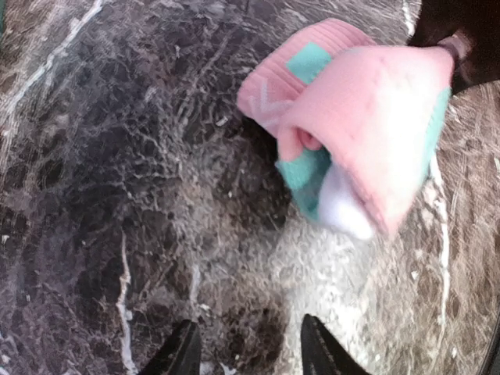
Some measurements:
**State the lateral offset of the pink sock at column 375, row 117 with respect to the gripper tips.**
Roughly 32 millimeters to the right for the pink sock at column 375, row 117.

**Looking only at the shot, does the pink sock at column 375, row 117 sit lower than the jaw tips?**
No.

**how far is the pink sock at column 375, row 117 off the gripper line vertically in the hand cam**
Nudge it 78 millimeters up.

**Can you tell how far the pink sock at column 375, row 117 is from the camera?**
Roughly 63 millimeters.

